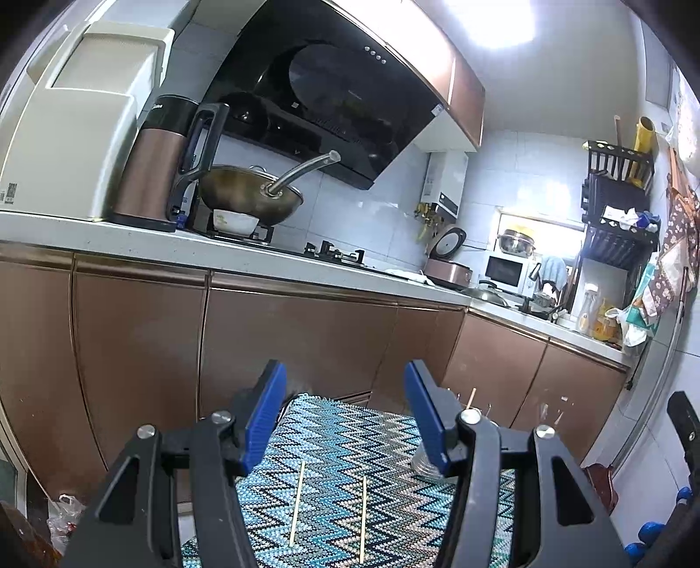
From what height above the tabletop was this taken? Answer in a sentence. It's 376 millimetres up.
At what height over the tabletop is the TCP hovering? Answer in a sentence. The tips are 323 millimetres up.
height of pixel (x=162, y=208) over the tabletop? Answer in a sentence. Its height is 383 millimetres.
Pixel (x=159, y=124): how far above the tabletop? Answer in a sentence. Its height is 536 millimetres.
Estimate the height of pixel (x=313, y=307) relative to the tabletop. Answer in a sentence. It's 239 millimetres up.
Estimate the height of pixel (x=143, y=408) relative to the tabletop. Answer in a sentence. Its height is 0 millimetres.
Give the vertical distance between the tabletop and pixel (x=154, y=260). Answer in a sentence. Its height is 298 millimetres.
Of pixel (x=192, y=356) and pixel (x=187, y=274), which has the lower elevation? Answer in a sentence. Pixel (x=192, y=356) is lower.
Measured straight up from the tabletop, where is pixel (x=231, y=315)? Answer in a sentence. It's 212 millimetres up.
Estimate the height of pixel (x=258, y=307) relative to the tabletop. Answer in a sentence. Its height is 232 millimetres.
